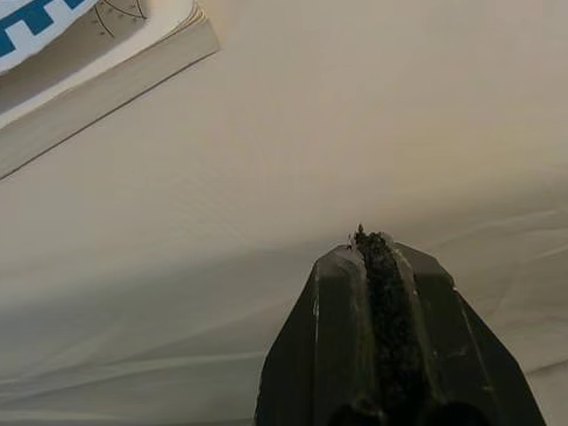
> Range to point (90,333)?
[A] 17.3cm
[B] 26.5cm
A
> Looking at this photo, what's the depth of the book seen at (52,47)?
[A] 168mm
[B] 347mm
A
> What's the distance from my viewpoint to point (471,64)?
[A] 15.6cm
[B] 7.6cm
A
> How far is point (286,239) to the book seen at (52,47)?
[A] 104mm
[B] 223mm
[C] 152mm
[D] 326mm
A
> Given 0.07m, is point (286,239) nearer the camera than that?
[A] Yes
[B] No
B
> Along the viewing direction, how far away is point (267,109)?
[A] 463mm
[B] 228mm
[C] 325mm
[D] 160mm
D
